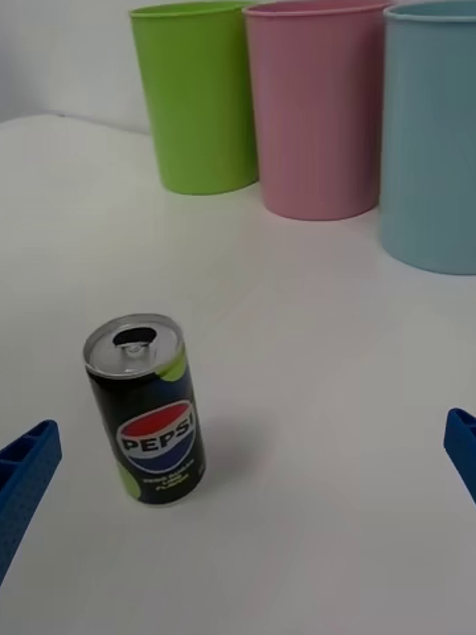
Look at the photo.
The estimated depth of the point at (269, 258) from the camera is 21.1in.
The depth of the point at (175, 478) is 11.8in.
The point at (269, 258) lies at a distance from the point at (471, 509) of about 12.3in.
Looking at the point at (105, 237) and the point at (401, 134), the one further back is the point at (105, 237).
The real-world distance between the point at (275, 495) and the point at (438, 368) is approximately 6.3in.
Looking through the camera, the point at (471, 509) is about 11.4in away.
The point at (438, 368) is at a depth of 15.1in.
